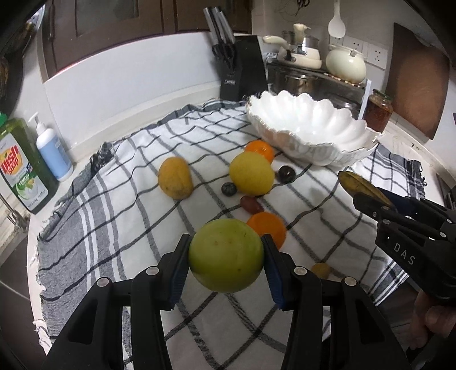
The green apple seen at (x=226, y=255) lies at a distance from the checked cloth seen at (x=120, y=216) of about 21 centimeters.
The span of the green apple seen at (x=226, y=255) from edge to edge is 4 centimeters.
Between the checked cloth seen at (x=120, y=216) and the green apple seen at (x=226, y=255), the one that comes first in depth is the green apple.
